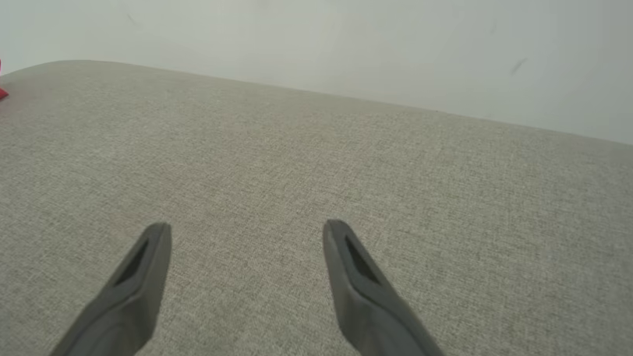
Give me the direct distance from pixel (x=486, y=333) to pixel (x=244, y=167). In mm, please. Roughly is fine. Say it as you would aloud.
one hundred forty-nine millimetres
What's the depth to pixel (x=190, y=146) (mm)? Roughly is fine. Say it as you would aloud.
two hundred forty-eight millimetres
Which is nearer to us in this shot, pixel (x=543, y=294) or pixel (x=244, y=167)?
pixel (x=543, y=294)
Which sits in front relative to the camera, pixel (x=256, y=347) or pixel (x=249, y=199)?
pixel (x=256, y=347)
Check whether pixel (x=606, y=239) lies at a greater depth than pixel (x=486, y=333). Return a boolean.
true
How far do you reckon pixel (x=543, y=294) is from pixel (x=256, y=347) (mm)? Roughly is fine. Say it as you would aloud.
one hundred fourteen millimetres
